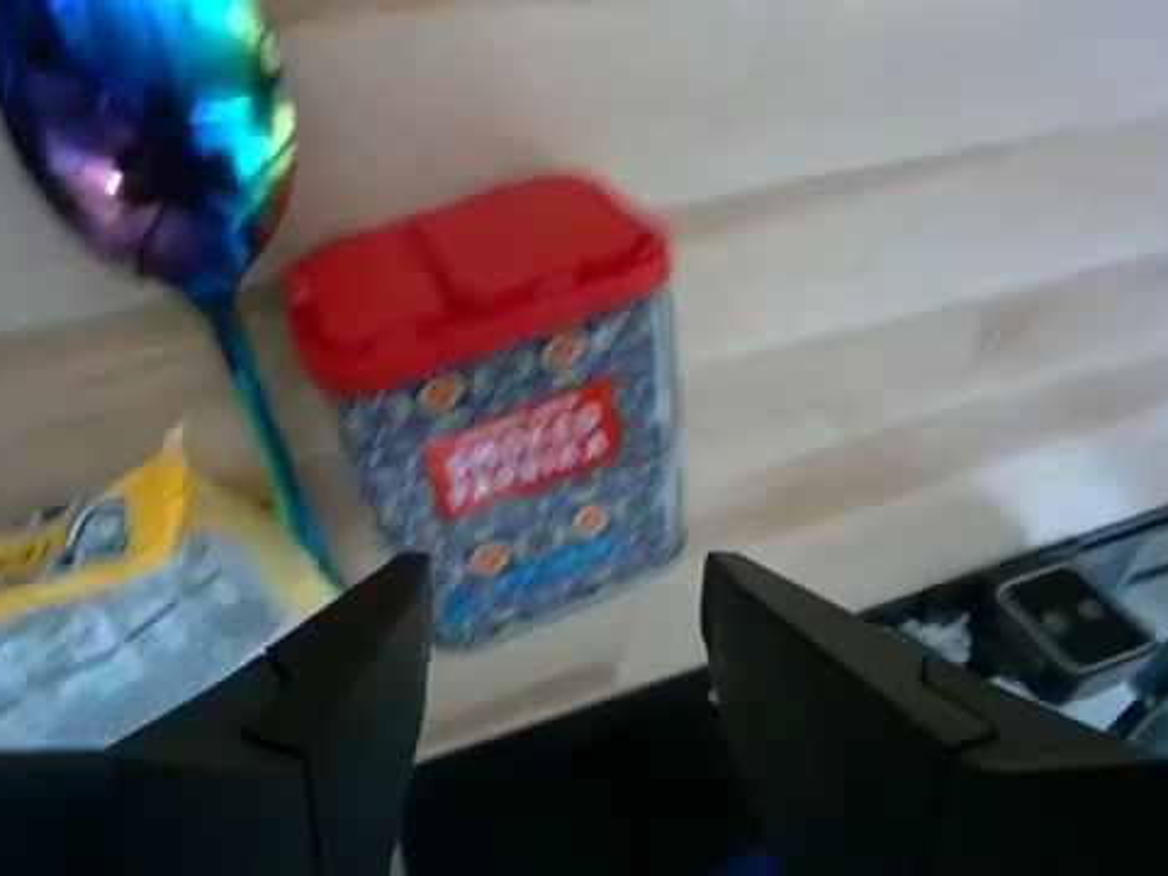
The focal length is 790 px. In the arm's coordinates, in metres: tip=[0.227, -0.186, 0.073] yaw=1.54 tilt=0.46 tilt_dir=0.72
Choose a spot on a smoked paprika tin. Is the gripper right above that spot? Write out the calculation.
Smoked paprika tin: at (480, 315)
Going straight down, the gripper lands at: (485, 418)
Gap right in the picture ≈ -0.001 m
Gap up in the picture ≈ 0.021 m
Picture right, in the arm's axes = (cos(yaw), sin(yaw)) = (cos(1.54), sin(1.54)) = (0.031, 1.000)
Picture up, in the arm's axes = (-sin(yaw), cos(yaw)) = (-1.000, 0.031)
Move = gap right × picture right + gap up × picture up = -0.001 × (0.031, 1.000) + 0.021 × (-1.000, 0.031) = (-0.021, 0.000) m
Goal = tip + move = (0.227, -0.186) + (-0.021, 0.000) = (0.206, -0.186) m
Distance to move = √((-0.021)² + 0.000²) = 0.021 m
Lined up (within 0.02 m)? 0.021 ≥ 0.02, so no
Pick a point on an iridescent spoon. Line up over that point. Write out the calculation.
Iridescent spoon: at (144, 108)
Going straight down, the gripper lands at: (485, 418)
Gap right in the picture ≈ -0.045 m
Gap up in the picture ≈ 0.050 m
Picture right, in the arm's axes = (cos(yaw), sin(yaw)) = (cos(1.54), sin(1.54)) = (0.031, 1.000)
Picture up, in the arm's axes = (-sin(yaw), cos(yaw)) = (-1.000, 0.031)
Move = gap right × picture right + gap up × picture up = -0.045 × (0.031, 1.000) + 0.050 × (-1.000, 0.031) = (-0.051, -0.043) m
Goal = tip + move = (0.227, -0.186) + (-0.051, -0.043) = (0.176, -0.229) m
Distance to move = √((-0.051)² + (-0.043)²) = 0.067 m
Lined up to begin with (within 0.02 m)? 0.067 ≥ 0.02, so no
